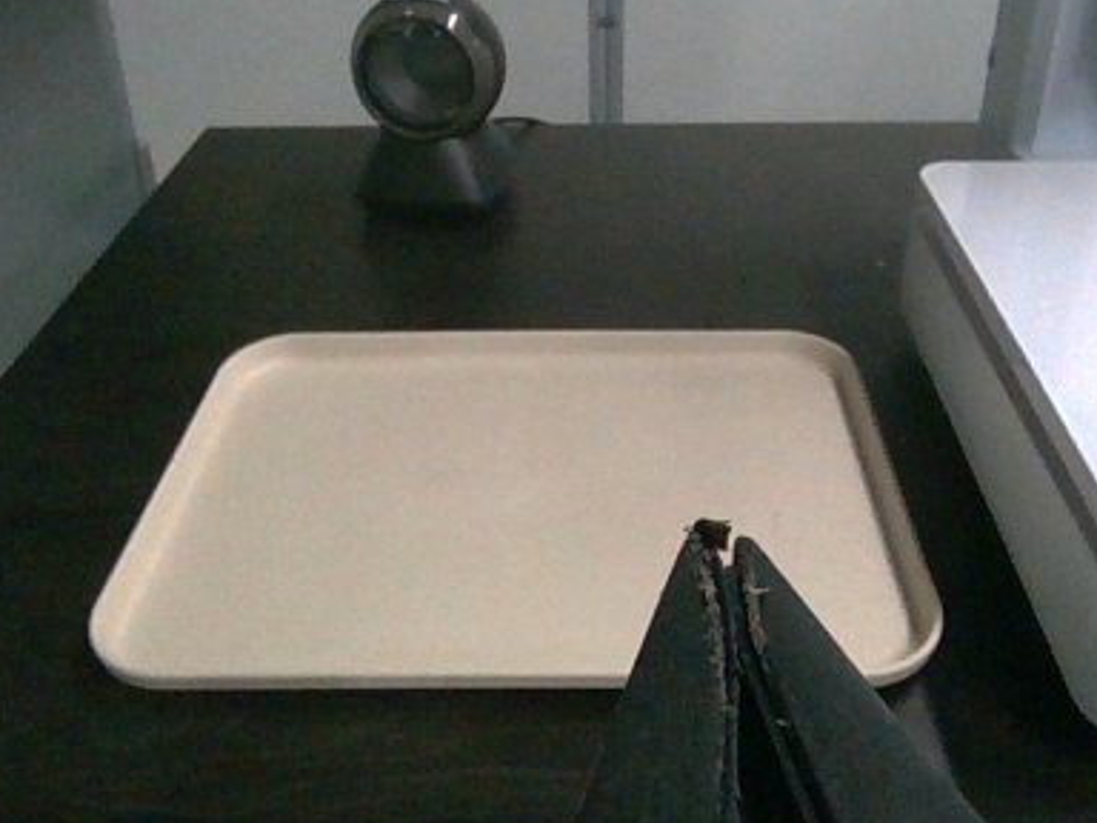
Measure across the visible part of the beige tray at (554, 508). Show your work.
Physical size ≈ 30.1 cm
Endpoints: (143, 512), (900, 505)
Size in the image = √((900 - 143)² + (512 - 505)²) = 757 px
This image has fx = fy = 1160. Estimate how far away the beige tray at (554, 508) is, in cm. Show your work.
Depth = focal length · physical size / size in the image = 1160 · 30.1 / 757 = 46.1 cm
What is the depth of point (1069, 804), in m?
0.35
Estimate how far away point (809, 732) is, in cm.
7.5
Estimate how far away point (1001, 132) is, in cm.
67.2
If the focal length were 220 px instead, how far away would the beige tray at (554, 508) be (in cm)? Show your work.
Depth = focal length · physical size / size in the image = 220 · 30.1 / 757 = 8.7 cm
